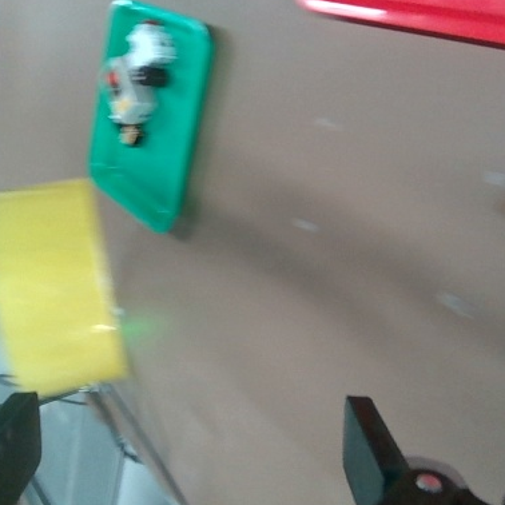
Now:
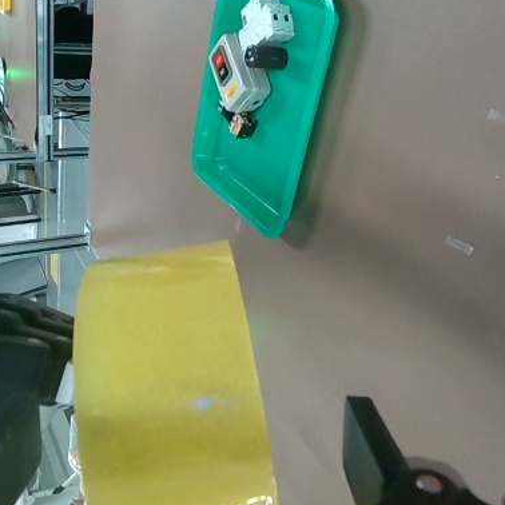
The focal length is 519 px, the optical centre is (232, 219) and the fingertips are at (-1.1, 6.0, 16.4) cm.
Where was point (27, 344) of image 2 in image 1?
out of view
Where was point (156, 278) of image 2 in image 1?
[41, 197]
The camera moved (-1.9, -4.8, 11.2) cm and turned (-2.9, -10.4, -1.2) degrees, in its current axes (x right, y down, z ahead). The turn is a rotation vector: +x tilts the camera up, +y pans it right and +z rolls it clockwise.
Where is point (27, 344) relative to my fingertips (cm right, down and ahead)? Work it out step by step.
Match in image 1: out of view, so can't triangulate
Depth by eye ≈ 20.5 cm
Right of the camera = (x - centre x) · depth / focal length = (27 - 232) · 20.5 / 519 = -8.1 cm
Down from the camera = (y - centre y) · depth / focal length = (344 - 219) · 20.5 / 519 = 4.9 cm
From the fingertips = (right, down, depth) - fingertips = (-8.1, 4.9, 20.5) - (-1.1, 6.0, 16.4) = (-7.0, -1.1, 4.1) cm
Would closing now pinch that exact spot? no
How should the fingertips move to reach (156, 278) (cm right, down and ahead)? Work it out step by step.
Match in image 1: (41, 197)
Lens distortion: small
Without the rotation = (41, 197) rotated by (2.9, 10.4, 1.2) degrees = (143, 169)
Parallax in y = 169 - 278 = -109 px
Pixels from centre = 169 - 219 = -50 px
Depth = (focal length · move down - pixels from centre · move ahead) / parallax = (519 · (-4.8) - (-50) · 11.2) / (-109) = (-2491.2 - (-560)) / (-109) = -1931.2 / (-109) = 17.7 cm
Right of the camera = (x - centre x) · depth / focal length = (156 - 232) · 17.7 / 519 = -2.6 cm
Down from the camera = (y - centre y) · depth / focal length = (278 - 219) · 17.7 / 519 = 2.0 cm
From the fingertips = (right, down, depth) - fingertips = (-2.6, 2.0, 17.7) - (-1.1, 6.0, 16.4) = (-1.5, -4.0, 1.3) cm
Would closing now pinch that exact spot? no
